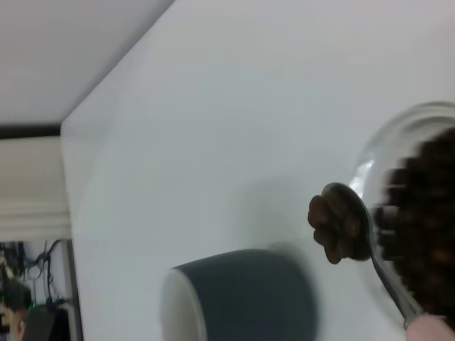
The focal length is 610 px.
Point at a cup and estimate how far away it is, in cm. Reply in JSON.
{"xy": [238, 312], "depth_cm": 38.4}
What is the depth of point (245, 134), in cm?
47.4
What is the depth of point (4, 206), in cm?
99.1
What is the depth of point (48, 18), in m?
0.60
